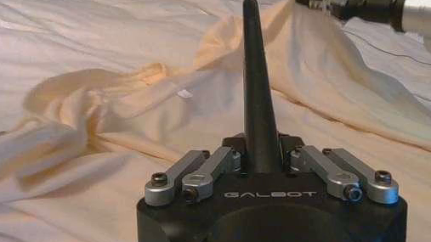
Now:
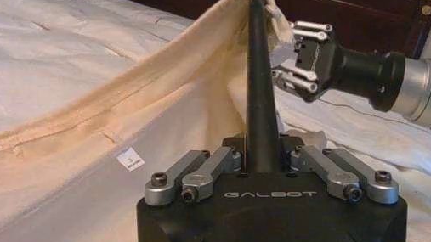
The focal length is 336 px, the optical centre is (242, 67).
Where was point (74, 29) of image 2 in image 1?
out of view
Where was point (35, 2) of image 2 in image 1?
out of view
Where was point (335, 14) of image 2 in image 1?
out of view
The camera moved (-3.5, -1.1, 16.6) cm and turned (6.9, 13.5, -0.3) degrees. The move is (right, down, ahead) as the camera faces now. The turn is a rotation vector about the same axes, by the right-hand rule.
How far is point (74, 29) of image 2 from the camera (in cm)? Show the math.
Match in image 1: out of view, so can't triangulate
Estimated depth ~ 100.1 cm
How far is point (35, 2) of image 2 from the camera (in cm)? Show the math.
Match in image 1: out of view, so can't triangulate
Estimated depth ~ 113.8 cm
